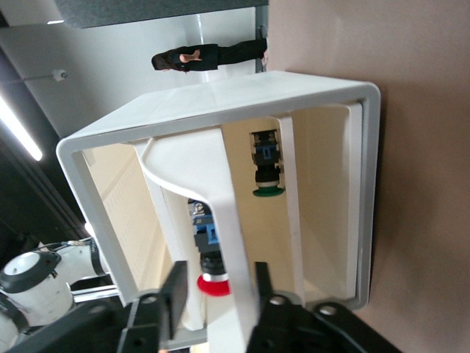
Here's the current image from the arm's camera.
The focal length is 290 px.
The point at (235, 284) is 6 inches above the tabletop.
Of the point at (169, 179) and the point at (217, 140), the point at (217, 140) is lower.
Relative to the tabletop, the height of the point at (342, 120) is 1 inch.
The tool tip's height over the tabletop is 7 inches.
